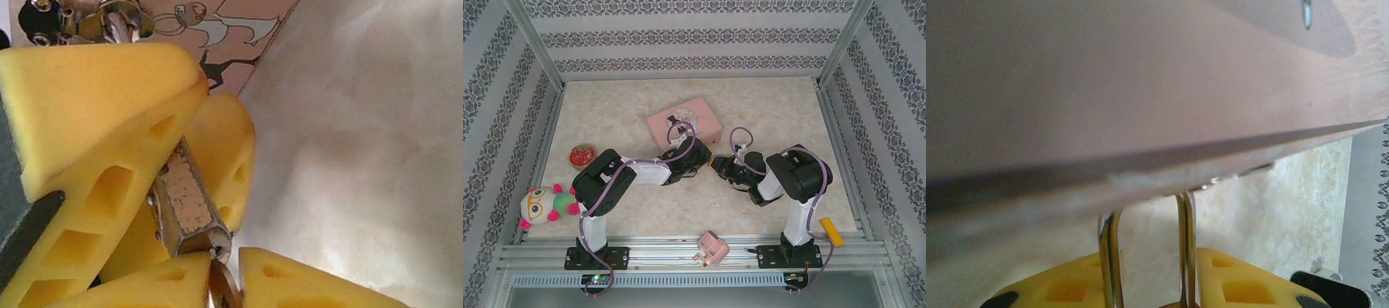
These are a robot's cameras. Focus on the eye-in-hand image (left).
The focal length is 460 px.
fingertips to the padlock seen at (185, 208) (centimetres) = 1.6
